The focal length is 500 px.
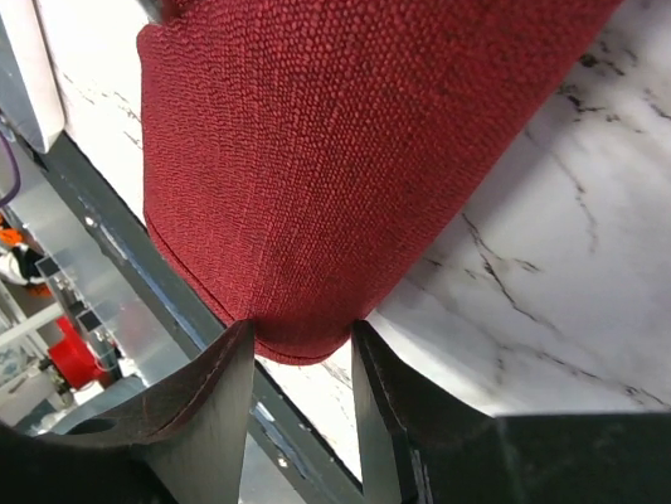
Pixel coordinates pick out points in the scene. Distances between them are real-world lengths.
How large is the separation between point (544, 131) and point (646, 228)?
0.91 inches

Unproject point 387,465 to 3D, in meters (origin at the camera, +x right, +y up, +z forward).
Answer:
(0.008, -0.031, 0.072)

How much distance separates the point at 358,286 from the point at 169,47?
70 millimetres

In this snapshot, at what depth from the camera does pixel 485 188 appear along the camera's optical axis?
3.99 inches

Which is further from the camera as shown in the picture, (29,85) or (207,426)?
(29,85)

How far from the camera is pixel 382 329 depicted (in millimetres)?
162

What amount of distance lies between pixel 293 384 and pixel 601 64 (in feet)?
0.710

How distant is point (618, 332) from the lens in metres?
0.096

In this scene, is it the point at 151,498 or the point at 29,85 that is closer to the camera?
the point at 151,498

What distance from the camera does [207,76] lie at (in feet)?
0.338

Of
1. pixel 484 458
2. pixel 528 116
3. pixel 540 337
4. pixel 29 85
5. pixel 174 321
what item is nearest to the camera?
pixel 484 458

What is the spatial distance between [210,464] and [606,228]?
0.270 ft

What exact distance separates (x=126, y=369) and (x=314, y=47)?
1.026 m

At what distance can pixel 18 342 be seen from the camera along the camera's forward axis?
188.7 cm

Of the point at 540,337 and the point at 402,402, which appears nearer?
the point at 402,402

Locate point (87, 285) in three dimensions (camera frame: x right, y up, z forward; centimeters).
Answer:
(-33.4, -4.5, 65.3)

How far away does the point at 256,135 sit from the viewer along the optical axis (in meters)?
0.102

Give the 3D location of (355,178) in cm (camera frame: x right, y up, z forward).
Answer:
(0.4, 1.4, 9.4)

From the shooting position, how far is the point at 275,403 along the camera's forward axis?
0.309m

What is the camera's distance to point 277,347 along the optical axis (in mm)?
155

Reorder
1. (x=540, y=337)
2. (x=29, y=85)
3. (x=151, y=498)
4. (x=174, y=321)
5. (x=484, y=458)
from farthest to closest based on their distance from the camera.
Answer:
(x=174, y=321)
(x=29, y=85)
(x=540, y=337)
(x=151, y=498)
(x=484, y=458)

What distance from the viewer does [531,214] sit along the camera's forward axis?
3.80 inches
